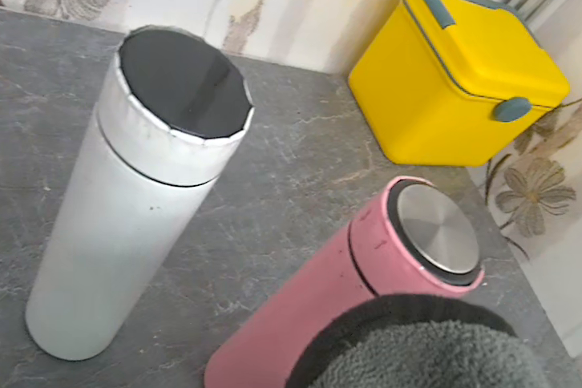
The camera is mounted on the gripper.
The yellow box located at (454, 78) — how wide is it in reality?
about 24.0 cm

which is deeper the black lid located at (181, 74) or the yellow box located at (454, 78)
the yellow box

